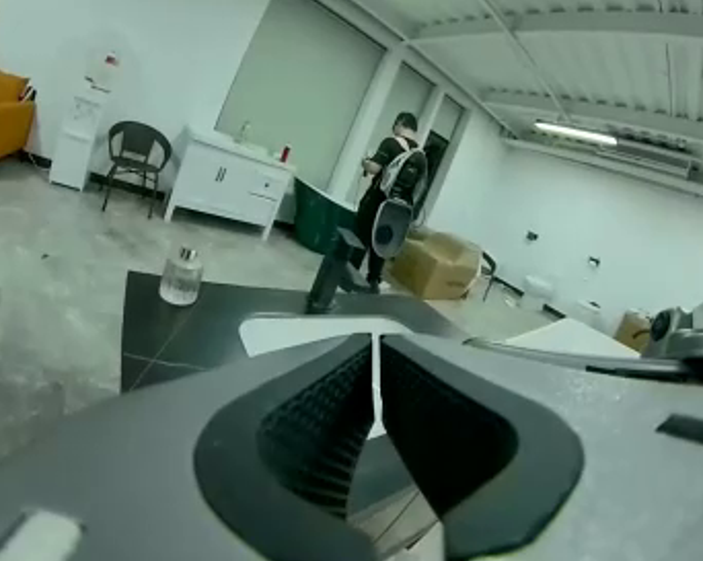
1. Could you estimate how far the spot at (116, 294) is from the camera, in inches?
Somewhere near 58.8 inches.
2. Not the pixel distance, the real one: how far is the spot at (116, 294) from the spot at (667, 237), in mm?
My estimate is 5972 millimetres.
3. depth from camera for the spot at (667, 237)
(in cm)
Roughly 320.5 centimetres.
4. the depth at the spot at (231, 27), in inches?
Roughly 85.1 inches from the viewpoint.
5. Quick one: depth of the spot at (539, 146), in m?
4.288 metres or so.
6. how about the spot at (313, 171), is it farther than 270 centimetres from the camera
Yes.
